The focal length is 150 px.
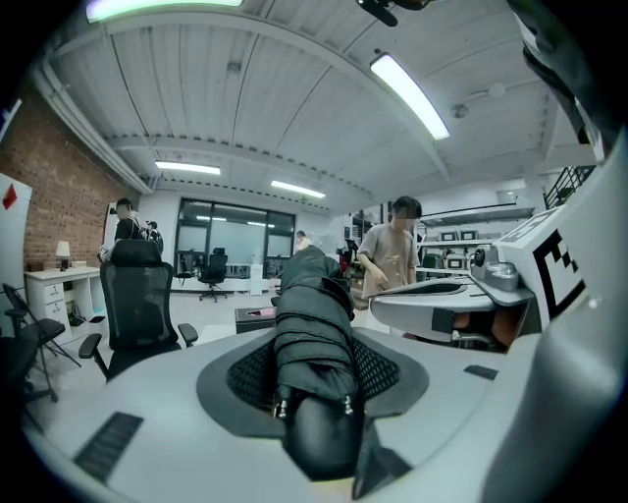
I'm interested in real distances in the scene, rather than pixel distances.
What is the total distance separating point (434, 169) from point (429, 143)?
42.57 inches

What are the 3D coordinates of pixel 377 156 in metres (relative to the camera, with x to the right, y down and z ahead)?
(1.159, -1.730, 2.256)

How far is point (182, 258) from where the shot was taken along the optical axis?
3.34 m

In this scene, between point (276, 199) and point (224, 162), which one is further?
point (276, 199)

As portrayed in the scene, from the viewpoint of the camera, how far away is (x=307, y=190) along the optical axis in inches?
120.84

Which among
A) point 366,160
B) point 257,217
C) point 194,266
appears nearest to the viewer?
point 366,160

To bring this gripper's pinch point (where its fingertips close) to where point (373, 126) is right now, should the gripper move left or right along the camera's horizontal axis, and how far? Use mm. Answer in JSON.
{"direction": "right", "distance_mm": 844}

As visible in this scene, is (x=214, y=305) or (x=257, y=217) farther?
(x=257, y=217)

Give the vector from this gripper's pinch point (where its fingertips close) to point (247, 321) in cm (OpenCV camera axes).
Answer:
(-21.6, 16.7, 32.0)

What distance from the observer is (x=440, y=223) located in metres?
2.24

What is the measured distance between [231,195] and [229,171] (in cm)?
113.5

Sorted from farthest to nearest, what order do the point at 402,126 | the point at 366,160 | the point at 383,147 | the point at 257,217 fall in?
1. the point at 257,217
2. the point at 366,160
3. the point at 383,147
4. the point at 402,126

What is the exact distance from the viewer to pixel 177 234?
3.24 meters

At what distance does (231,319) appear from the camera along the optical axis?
7.436ft

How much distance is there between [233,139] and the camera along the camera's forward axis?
1.93 m

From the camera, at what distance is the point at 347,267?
5377 mm

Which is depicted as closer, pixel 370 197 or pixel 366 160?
pixel 366 160

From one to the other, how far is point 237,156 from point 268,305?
3.06m

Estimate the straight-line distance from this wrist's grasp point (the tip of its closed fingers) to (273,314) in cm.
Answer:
45.3

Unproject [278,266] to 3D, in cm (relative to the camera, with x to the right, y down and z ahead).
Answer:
(-112.7, 44.6, 478.1)

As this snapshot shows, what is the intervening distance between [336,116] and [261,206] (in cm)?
347.6

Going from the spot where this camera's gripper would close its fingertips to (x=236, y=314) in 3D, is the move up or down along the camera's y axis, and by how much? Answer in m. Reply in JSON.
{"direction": "down", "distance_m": 0.163}

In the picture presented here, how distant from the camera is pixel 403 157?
2.14 metres

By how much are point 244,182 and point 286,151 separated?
1.65m

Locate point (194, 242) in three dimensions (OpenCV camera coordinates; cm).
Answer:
(-329.3, -31.0, 350.9)

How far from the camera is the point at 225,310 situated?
258.2 cm

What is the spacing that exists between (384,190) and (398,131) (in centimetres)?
195.0
